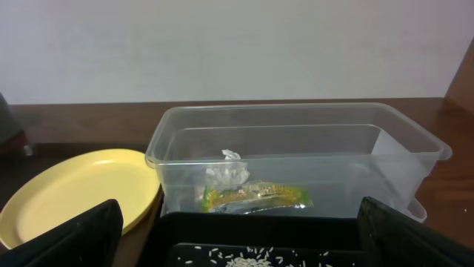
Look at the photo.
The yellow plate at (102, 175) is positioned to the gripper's left.
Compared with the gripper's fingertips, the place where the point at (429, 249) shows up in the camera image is lower.
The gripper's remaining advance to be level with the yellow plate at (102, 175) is 9.2 inches.
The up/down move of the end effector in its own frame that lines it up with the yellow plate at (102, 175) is 5.6 inches down.
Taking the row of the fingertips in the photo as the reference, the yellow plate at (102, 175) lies above it.
